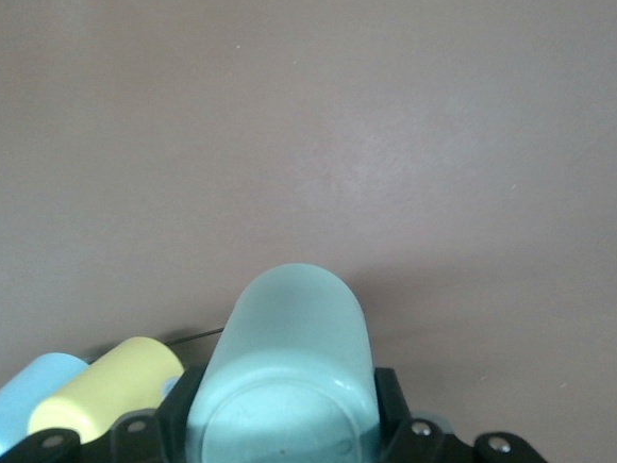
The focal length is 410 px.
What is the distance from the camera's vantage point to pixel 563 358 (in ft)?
1.172

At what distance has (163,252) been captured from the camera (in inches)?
16.42

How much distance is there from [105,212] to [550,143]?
0.429m

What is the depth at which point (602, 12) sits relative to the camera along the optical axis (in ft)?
1.122

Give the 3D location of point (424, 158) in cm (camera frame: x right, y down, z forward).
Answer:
(10.6, -6.7, 37.1)

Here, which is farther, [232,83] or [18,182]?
[18,182]

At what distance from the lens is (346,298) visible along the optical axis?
0.618 ft

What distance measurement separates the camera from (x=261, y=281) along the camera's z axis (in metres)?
0.196

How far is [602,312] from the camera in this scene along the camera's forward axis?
13.80 inches

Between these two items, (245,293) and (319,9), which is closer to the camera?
(245,293)

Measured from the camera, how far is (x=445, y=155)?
14.50 inches

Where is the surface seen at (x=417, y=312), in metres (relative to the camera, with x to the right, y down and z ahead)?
(0.101, 0.075, 0.378)

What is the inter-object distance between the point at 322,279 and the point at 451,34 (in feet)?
0.941

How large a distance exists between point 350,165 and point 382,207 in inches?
1.91

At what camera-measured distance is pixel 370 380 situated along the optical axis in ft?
0.434

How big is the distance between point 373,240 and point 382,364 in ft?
0.387

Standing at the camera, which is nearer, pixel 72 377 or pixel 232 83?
pixel 72 377

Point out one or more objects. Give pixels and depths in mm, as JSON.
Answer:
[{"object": "yellow cup", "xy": [110, 390], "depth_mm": 291}, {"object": "light blue cup", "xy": [24, 390], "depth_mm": 311}]
